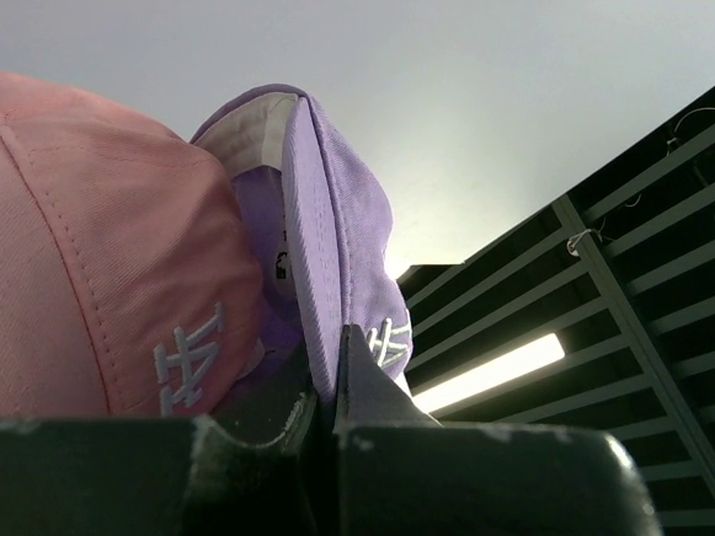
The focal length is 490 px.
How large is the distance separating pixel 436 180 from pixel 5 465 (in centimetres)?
74.8

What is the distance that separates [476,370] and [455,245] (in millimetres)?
1499

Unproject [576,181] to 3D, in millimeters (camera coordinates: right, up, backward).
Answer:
(413, 163, -911)

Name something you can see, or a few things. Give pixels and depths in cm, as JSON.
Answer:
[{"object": "pink cap", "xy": [89, 245], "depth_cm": 14.4}, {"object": "lavender cap", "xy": [334, 209], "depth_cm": 14.4}]

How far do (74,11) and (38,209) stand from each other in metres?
0.30

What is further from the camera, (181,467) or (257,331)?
(257,331)

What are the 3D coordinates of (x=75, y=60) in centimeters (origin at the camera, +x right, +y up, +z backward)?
(-22.8, 16.7, -38.8)

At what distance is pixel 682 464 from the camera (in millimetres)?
1649

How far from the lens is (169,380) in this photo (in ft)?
0.50

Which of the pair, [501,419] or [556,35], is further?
[501,419]

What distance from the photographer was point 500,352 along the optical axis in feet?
7.43

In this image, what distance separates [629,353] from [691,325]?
22.3 cm

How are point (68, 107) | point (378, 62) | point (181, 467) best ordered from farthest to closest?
point (378, 62), point (68, 107), point (181, 467)

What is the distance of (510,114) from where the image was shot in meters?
0.66

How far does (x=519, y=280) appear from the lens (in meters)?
2.13

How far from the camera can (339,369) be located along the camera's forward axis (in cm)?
10.4

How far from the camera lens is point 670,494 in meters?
1.70

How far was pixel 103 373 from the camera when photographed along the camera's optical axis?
0.14 metres
